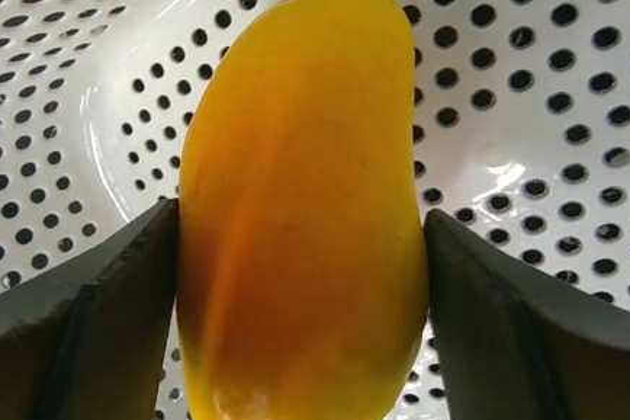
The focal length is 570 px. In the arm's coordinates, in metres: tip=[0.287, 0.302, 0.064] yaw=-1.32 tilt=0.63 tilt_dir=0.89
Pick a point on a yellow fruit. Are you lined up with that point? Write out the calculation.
Yellow fruit: at (302, 256)
Spot straight below the gripper: (299, 219)
Offset right in the image ≈ 0.014 m
Offset up in the image ≈ 0.009 m, ignoring height (the point only appears below the landing spot because of the viewpoint)
Image right, in the arm's axes = (cos(yaw), sin(yaw)) = (cos(-1.32), sin(-1.32)) = (0.248, -0.969)
Image up, in the arm's axes = (-sin(yaw), cos(yaw)) = (0.969, 0.248)
Move = offset right × image right + offset up × image up = 0.014 × (0.248, -0.969) + 0.009 × (0.969, 0.248) = (0.012, -0.011) m
Goal = tip + move = (0.287, 0.302) + (0.012, -0.011) = (0.299, 0.291) m
Length of the move = √(0.012² + (-0.011)²) = 0.016 m
Lined up (within 0.02 m)? 0.016 < 0.02, so yes
